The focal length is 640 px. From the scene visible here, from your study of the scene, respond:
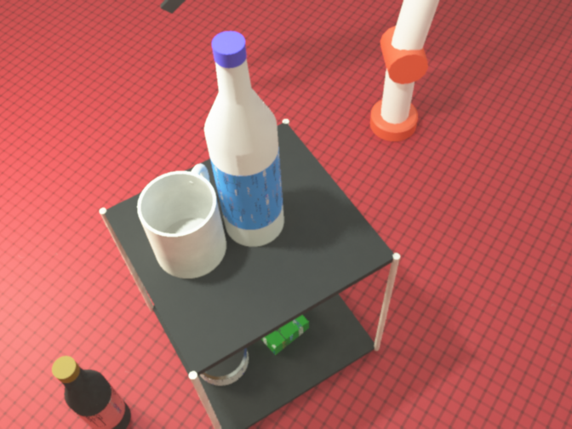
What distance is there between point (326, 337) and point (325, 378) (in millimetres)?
68

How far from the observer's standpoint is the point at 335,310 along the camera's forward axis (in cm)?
108.4

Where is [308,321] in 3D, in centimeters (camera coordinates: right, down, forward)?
(3.8, 17.9, 107.5)

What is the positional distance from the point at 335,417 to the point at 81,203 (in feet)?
2.051

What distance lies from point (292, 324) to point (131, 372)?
27.4cm

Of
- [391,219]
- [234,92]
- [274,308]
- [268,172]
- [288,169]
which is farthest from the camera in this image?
[391,219]

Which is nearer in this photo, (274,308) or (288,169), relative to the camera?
(274,308)

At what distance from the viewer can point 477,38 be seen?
1443 millimetres

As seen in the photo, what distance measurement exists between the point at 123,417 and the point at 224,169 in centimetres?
49.3

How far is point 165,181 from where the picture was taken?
2.493 ft

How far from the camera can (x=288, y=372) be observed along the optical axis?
102.9cm

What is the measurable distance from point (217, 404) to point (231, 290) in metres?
0.307

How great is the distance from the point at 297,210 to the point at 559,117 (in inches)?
29.27

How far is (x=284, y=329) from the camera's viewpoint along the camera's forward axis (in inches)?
40.94

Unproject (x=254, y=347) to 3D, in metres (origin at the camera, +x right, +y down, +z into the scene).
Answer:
(-0.051, 0.218, 1.054)

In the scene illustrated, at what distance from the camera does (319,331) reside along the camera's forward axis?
41.91 inches

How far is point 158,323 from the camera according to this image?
1.096 m

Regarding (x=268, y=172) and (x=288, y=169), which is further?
(x=288, y=169)

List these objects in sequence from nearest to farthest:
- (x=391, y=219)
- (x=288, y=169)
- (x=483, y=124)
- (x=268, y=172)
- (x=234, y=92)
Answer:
(x=234, y=92) → (x=268, y=172) → (x=288, y=169) → (x=391, y=219) → (x=483, y=124)

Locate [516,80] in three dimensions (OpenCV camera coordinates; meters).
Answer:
(0.491, -0.286, 1.369)

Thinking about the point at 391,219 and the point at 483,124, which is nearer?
the point at 391,219

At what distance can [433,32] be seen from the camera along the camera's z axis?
1459 millimetres

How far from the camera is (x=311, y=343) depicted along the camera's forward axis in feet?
3.458
